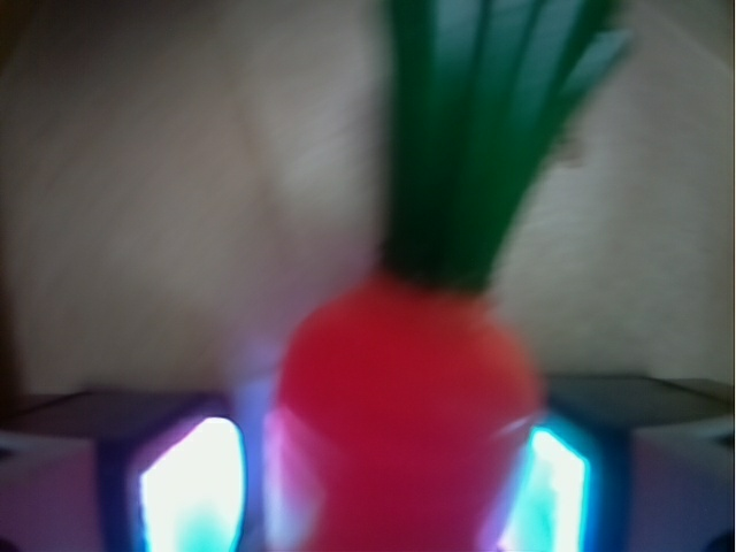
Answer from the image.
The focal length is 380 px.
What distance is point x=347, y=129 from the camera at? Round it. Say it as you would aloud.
Two inches.
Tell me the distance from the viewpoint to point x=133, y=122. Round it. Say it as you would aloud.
Two inches.
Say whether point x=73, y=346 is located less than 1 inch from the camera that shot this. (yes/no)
No.
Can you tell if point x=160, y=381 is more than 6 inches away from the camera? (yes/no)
No.
